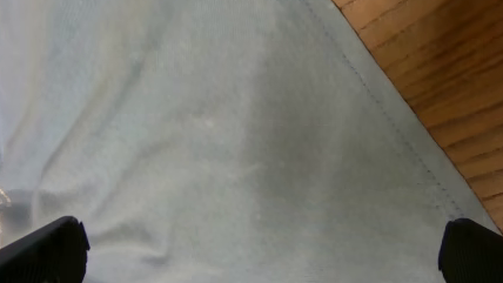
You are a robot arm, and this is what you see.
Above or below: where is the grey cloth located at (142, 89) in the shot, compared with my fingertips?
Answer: The grey cloth located at (142, 89) appears above the fingertips in the shot.
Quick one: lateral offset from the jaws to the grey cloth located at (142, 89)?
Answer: 6.3cm to the left to line up with the grey cloth.
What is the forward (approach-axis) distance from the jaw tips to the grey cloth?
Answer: The grey cloth is 10.9cm ahead.
